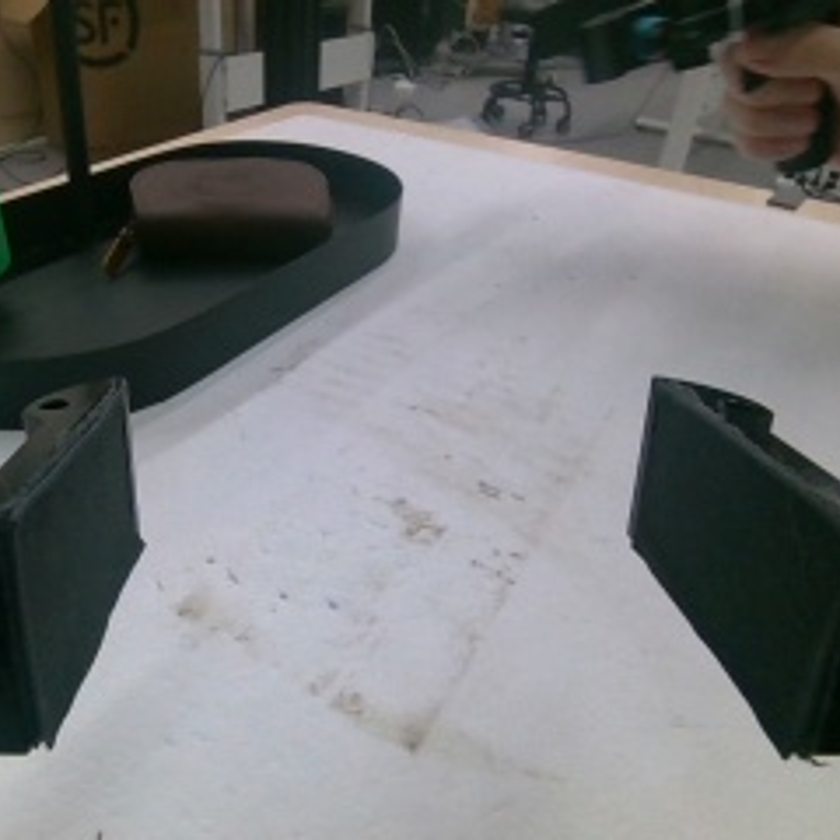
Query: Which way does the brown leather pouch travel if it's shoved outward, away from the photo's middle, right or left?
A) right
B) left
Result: B)
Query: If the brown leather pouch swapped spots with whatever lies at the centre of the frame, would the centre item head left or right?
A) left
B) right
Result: A)
